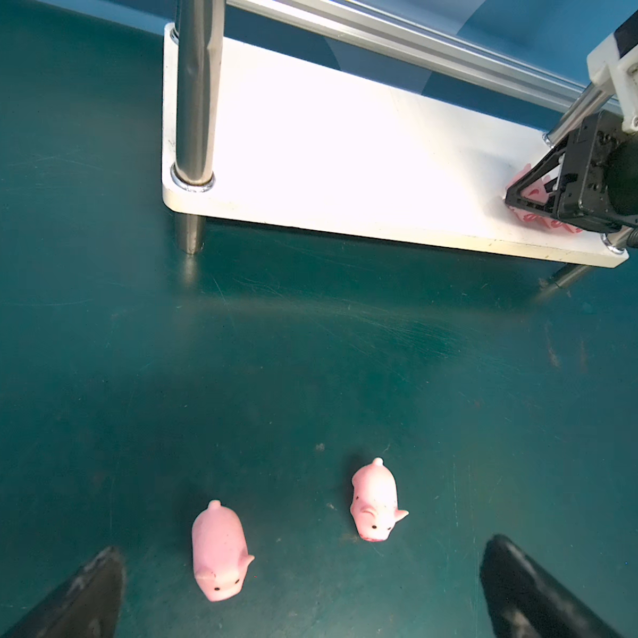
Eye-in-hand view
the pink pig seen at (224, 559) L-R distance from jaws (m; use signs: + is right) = -0.041
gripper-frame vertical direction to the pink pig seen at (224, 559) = down
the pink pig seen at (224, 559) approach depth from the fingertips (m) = 0.068
